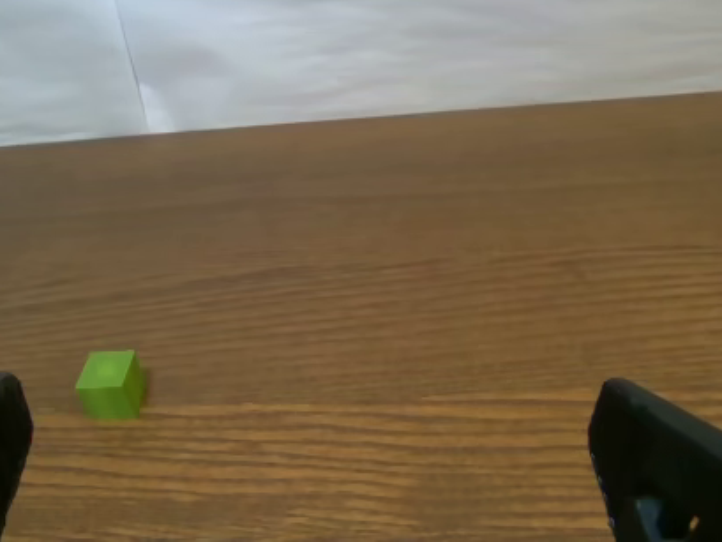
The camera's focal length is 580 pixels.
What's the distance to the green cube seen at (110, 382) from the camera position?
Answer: 30.6 centimetres
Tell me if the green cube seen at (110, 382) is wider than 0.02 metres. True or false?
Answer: true
